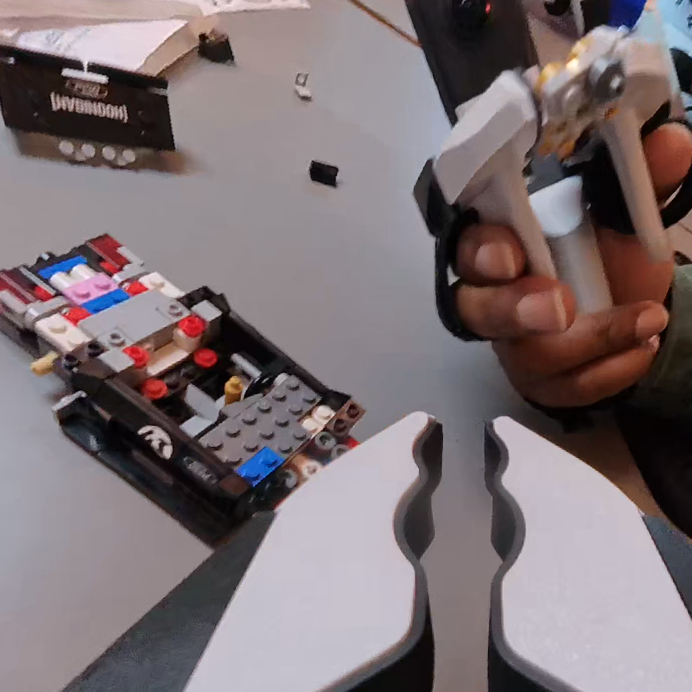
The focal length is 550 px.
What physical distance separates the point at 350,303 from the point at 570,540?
23.0 cm

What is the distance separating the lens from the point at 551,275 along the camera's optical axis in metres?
0.162

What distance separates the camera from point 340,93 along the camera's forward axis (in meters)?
0.444

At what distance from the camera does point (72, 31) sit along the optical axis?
0.347m

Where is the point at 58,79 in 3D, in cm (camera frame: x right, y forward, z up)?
(-11.3, 29.2, 10.5)

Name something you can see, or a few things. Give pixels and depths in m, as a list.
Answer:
- lego car (169,389): 0.220 m
- black printed plate (81,107): 0.296 m

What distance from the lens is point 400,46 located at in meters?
0.544

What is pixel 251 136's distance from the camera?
14.49 inches

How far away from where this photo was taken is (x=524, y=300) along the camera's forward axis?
0.162m

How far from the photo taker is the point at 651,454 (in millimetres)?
284

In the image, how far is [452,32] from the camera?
0.829ft

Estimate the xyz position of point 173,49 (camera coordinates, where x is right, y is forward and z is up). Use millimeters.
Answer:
(-86, 376, 157)
